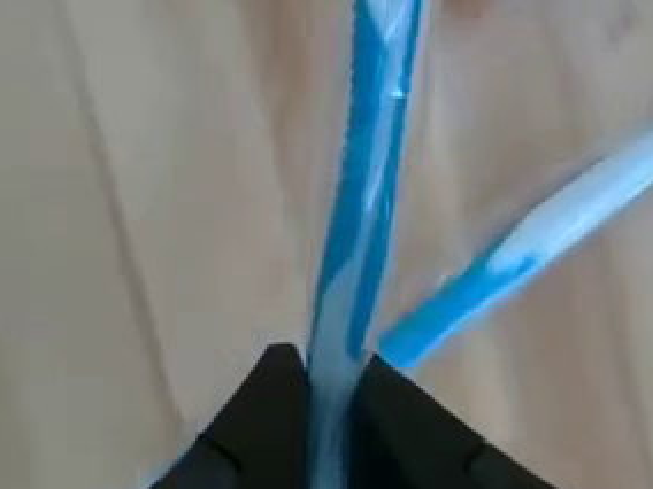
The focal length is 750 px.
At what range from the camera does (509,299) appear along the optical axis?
20.5 cm

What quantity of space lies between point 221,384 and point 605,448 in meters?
0.107

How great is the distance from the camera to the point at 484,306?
0.199m

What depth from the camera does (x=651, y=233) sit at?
206 mm

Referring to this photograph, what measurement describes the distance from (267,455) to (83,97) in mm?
145

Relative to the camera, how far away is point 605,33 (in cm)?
20.0

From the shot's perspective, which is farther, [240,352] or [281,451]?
[240,352]

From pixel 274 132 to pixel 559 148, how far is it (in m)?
0.075

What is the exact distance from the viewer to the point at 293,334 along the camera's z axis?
7.92 inches

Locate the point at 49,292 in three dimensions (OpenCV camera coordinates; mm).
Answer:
(-75, 13, 194)

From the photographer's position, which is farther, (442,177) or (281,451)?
(442,177)

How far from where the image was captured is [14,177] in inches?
7.50

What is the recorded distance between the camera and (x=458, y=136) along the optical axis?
7.84 inches

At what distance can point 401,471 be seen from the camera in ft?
0.229

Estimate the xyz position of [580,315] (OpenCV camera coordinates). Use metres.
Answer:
(0.067, 0.019, 0.207)

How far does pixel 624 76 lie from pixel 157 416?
153 mm

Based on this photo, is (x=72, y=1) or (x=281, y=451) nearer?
(x=281, y=451)

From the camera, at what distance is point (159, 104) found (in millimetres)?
192

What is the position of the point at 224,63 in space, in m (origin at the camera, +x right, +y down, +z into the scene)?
(-0.027, -0.047, 0.192)

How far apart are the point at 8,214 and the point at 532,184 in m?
0.139

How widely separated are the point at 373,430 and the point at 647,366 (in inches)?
6.11
